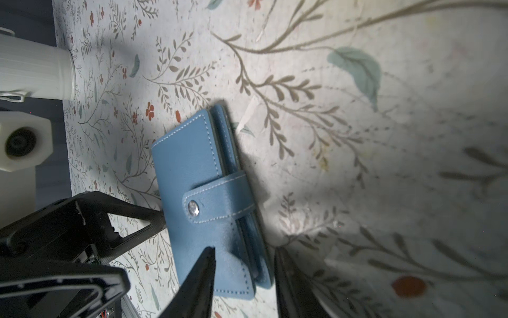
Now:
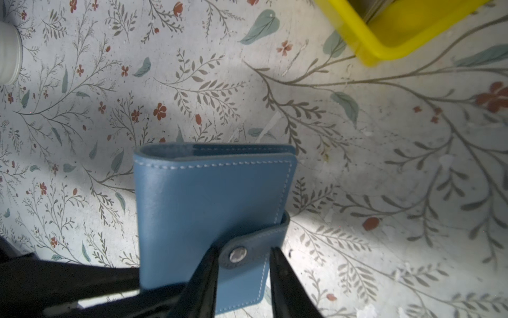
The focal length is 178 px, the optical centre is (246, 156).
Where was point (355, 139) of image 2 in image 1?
[374, 130]
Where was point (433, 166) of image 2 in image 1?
out of view
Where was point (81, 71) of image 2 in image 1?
[102, 80]
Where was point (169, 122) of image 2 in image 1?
[157, 122]
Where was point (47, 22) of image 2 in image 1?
[82, 40]
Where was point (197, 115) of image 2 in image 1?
[176, 112]
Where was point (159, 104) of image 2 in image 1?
[149, 103]
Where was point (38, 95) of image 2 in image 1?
[85, 107]
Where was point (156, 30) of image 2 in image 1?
[139, 22]
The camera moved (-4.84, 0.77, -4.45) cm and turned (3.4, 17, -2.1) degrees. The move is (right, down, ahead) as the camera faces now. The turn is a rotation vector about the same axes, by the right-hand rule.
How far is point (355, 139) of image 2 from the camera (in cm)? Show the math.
In image 1: (374, 130)
Lens distortion: small
With the camera's turn undone = (374, 130) rotated by (-3.4, -17, 2.1) degrees = (306, 147)
Disparity in x = 306 − 355 = -49 px
Pixels from centre = 306 − 246 = 60 px
Depth = (focal length × move right − pixels from centre × move ahead) / disparity = (178 × (-4.84) − 60 × (-4.45)) / (-49) = (-861.52 − (-267)) / (-49) = -594.52 / (-49) = 12.1 cm
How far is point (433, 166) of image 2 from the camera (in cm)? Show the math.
In image 1: out of view, so can't triangulate
Estimated depth ≈ 10.8 cm
